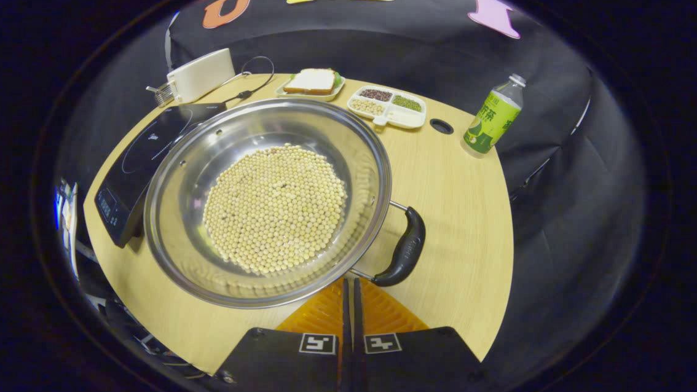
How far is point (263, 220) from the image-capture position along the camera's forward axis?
8.02 inches

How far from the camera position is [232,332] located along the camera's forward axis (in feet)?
0.438

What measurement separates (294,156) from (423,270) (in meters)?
0.227

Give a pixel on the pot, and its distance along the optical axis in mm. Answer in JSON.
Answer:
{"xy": [268, 201], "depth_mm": 216}

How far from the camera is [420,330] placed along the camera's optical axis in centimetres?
6.2

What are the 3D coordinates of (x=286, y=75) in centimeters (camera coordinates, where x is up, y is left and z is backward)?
(45.3, 20.3, -51.2)

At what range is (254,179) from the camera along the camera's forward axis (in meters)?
0.231

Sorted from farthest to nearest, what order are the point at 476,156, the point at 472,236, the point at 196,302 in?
the point at 476,156
the point at 472,236
the point at 196,302

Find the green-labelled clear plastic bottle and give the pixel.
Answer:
[492, 120]

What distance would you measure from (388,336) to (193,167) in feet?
0.948

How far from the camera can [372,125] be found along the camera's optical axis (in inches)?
13.75

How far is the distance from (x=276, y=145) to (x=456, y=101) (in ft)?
1.989

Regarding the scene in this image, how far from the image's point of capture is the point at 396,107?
0.377 metres

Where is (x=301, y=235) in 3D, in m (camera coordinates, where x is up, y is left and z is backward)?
(-0.047, 0.049, -0.198)

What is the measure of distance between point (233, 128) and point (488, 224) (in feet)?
1.318

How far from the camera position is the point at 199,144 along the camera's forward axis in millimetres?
204

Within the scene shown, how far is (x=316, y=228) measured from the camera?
0.667 ft

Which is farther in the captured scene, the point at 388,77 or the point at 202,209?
the point at 388,77

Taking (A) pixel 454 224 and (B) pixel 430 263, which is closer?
(B) pixel 430 263
